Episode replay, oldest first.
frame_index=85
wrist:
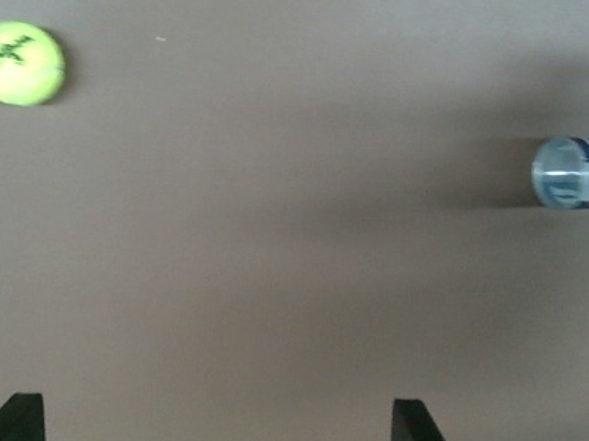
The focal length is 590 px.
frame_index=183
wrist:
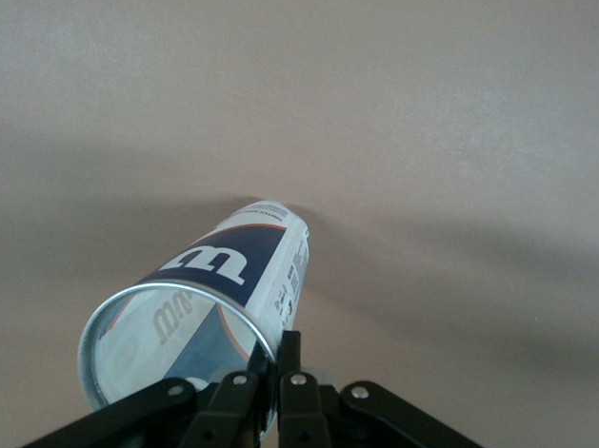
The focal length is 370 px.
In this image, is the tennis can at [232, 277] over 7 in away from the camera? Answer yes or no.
no

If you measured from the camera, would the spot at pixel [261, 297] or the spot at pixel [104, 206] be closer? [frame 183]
the spot at pixel [261, 297]

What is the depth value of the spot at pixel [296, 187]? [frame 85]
23.5 in

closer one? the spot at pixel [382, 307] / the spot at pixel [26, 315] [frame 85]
the spot at pixel [26, 315]

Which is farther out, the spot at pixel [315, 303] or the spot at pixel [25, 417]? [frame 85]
the spot at pixel [315, 303]

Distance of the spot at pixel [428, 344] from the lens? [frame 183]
15.3 in

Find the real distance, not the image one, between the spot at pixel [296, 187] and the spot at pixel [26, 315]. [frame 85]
11.7 in

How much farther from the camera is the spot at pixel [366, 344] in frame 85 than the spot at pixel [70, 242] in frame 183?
12.4 in

